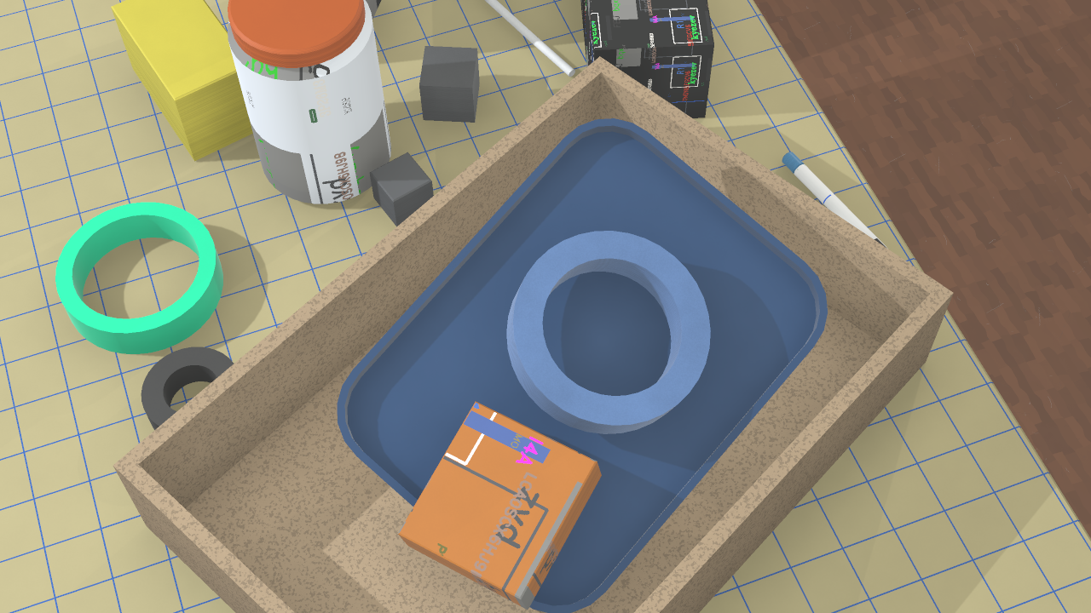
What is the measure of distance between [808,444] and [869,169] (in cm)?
102.3

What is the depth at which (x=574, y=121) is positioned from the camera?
92.8cm

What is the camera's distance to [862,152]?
175.8cm

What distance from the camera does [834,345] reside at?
89.3cm

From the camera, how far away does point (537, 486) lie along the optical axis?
77.3 centimetres

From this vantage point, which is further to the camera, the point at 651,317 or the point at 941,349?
the point at 941,349

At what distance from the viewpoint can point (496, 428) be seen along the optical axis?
31.05 inches

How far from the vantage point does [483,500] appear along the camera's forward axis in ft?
2.540

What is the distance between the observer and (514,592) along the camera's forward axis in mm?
753

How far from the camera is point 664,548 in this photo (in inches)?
32.41

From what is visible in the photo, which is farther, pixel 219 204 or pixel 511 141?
pixel 219 204

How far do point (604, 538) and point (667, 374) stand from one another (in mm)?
96

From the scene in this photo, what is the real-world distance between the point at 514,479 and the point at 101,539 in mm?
240

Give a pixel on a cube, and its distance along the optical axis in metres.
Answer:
[401,187], 0.928 metres

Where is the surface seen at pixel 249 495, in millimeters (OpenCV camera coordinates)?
(-167, 106, 843)

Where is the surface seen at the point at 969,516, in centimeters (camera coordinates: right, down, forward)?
(23.6, 11.7, 83.6)

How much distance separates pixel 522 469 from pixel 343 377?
6.15 inches
